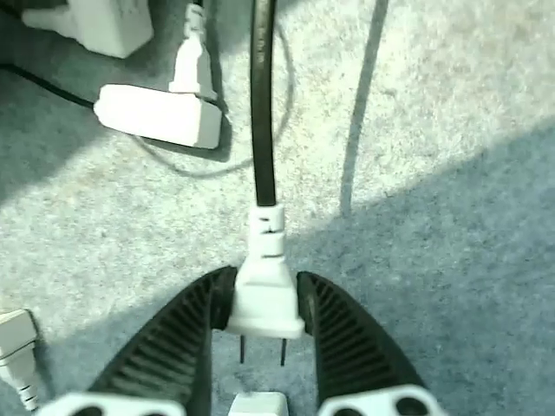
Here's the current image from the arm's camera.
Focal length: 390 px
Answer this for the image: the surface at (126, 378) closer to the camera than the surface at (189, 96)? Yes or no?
yes
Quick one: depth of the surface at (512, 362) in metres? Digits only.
0.198
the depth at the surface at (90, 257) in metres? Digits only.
0.226
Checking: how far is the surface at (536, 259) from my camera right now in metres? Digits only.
0.186
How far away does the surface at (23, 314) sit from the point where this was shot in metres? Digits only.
0.237
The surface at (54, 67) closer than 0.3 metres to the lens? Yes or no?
yes
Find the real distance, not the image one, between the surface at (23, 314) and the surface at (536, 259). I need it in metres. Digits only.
0.285
